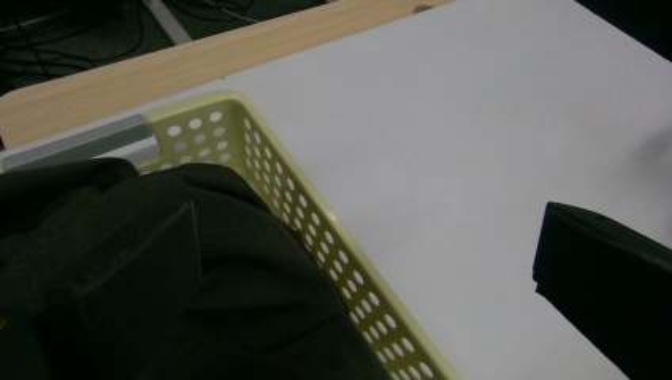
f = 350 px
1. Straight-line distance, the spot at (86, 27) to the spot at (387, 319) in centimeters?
About 169.1 centimeters
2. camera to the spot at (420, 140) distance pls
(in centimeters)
About 37.5 centimeters
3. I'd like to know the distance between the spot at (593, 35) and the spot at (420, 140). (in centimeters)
About 39.9 centimeters
